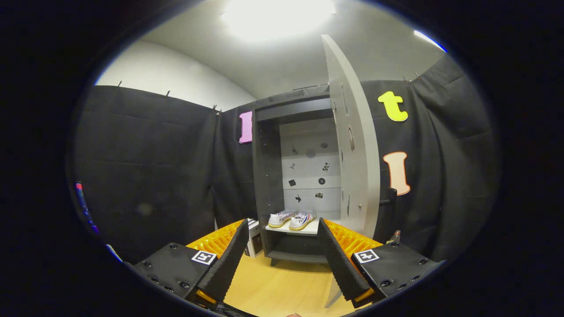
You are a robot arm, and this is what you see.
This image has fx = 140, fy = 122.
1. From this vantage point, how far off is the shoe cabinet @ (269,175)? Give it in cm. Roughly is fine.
Roughly 66 centimetres.
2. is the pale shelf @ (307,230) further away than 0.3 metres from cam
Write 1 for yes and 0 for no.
1
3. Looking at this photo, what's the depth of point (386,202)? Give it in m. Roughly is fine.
Estimated at 0.68 metres.
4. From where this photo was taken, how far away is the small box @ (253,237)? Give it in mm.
Roughly 649 millimetres from the viewpoint.
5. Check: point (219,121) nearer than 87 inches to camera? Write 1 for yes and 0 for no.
1
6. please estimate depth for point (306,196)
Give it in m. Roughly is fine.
About 0.75 metres from the camera.
